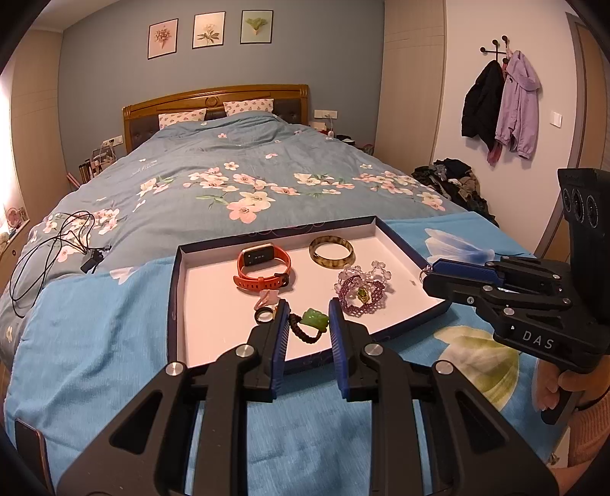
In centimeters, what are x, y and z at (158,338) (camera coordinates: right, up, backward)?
(-15.4, -9.5, -19.4)

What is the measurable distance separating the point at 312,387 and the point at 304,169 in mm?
892

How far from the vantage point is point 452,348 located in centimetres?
20.1

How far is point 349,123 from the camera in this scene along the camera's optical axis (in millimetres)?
2301

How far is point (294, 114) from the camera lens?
197.4 cm

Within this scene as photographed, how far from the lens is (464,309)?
0.245 metres

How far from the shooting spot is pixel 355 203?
65.1 centimetres

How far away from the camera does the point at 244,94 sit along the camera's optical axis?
1740 mm

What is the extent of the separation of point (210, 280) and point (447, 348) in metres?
0.287

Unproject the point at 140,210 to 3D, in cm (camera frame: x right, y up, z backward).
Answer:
(-45.8, 9.7, -51.7)

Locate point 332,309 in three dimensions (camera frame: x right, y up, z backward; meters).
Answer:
(0.012, -0.031, -0.113)

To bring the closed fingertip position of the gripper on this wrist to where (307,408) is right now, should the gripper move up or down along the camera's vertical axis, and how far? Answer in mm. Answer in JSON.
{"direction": "down", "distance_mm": 97}

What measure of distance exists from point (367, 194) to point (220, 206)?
45.6 centimetres

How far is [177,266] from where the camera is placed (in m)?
0.253

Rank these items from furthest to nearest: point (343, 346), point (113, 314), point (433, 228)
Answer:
point (433, 228) > point (113, 314) > point (343, 346)

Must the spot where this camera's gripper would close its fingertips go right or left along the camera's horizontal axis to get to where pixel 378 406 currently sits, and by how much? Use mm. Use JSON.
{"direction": "right", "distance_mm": 22}

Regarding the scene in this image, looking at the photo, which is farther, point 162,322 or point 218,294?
point 218,294

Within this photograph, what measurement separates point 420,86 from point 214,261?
2292 mm

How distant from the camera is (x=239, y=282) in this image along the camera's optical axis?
10.15 inches

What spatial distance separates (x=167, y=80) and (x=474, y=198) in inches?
107.61

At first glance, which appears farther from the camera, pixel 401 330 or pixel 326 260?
pixel 326 260

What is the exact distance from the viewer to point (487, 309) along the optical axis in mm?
104

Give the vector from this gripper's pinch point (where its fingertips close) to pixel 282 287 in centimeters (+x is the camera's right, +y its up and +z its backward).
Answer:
(-2.9, -1.4, -14.1)

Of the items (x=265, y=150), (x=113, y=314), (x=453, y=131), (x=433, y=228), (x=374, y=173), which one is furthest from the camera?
(x=453, y=131)

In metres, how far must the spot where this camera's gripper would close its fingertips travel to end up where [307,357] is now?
0.066

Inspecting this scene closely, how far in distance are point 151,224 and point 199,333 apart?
0.377 metres

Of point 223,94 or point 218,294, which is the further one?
point 223,94
